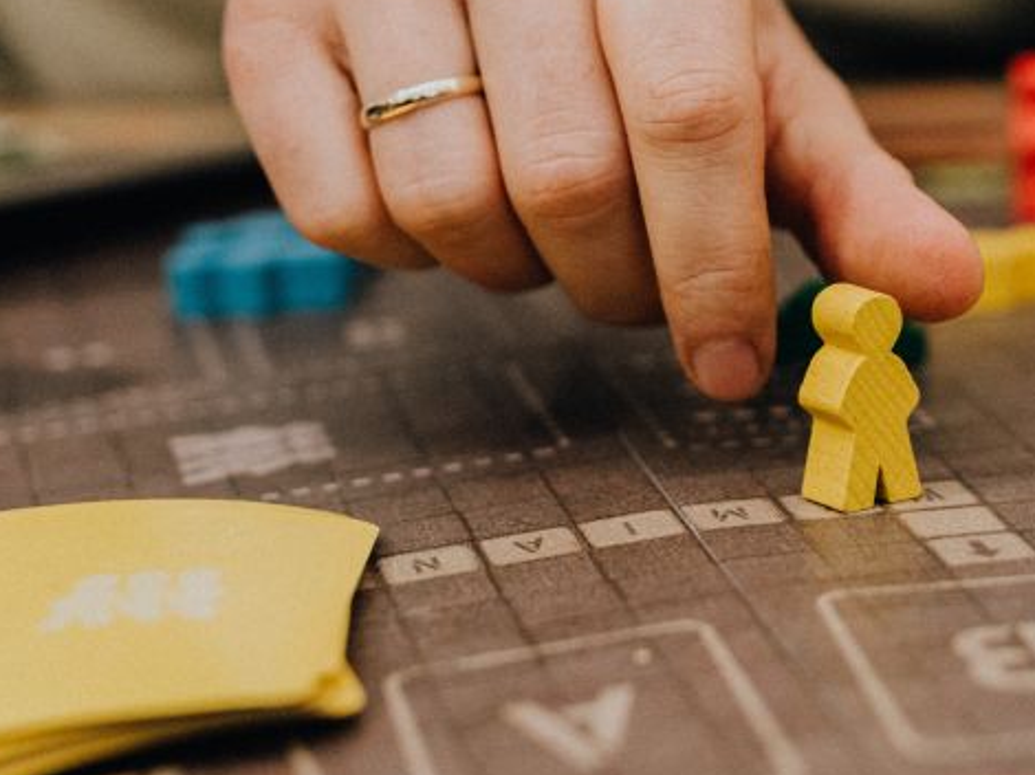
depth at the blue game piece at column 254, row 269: 58.8 centimeters
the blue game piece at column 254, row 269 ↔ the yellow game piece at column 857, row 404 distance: 14.6 centimeters
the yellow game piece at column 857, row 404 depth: 48.3 centimeters
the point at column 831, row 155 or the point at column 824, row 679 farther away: the point at column 831, row 155
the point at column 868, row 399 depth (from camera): 48.5 centimeters
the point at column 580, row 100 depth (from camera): 50.1 centimeters
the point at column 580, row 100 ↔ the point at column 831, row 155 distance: 4.0 centimeters
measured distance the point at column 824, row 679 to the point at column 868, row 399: 5.8 centimeters
